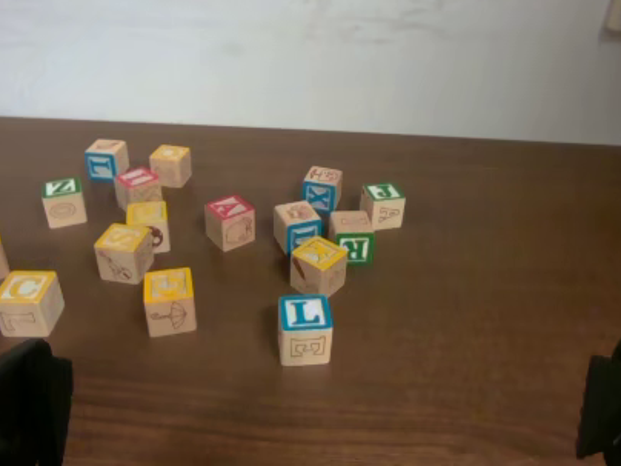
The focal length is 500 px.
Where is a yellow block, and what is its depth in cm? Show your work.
Position in the image: (168, 286)
Opposite edges: (143, 288), (191, 282)
Apparent size = √((191 - 143)² + (288 - 282)²) = 48 px
Physical size ≈ 3.0 cm
Depth = focal length · physical size / apparent size = 500 · 3.0 / 48 = 31.2 cm
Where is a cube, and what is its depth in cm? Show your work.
Position in the image: (303, 309)
Opposite edges: (305, 296), (305, 365)
Apparent size = 365 - 296 = 69 px
Physical size ≈ 4.2 cm
Depth = focal length · physical size / apparent size = 500 · 4.2 / 69 = 30.4 cm
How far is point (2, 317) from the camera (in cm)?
31.1
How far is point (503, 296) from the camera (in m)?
0.376
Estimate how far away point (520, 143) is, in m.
0.630
